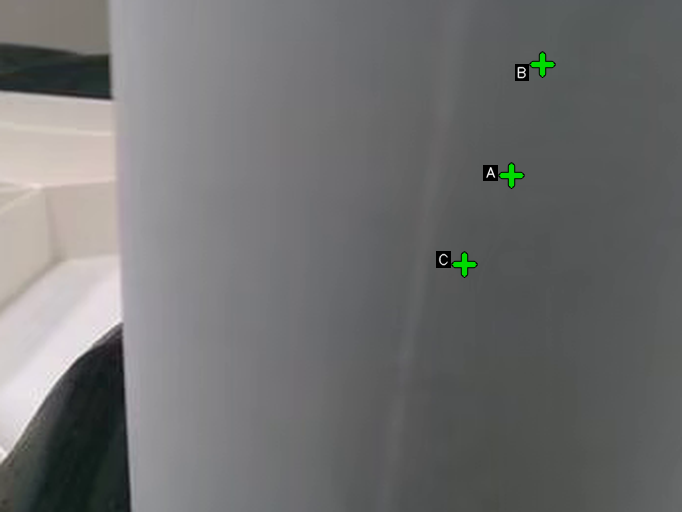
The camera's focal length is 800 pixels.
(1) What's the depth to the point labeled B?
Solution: 4.5 centimetres.
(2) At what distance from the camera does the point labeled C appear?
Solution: 4.9 centimetres.
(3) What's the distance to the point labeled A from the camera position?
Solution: 4.7 centimetres.
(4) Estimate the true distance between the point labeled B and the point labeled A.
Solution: 0.7 centimetres.
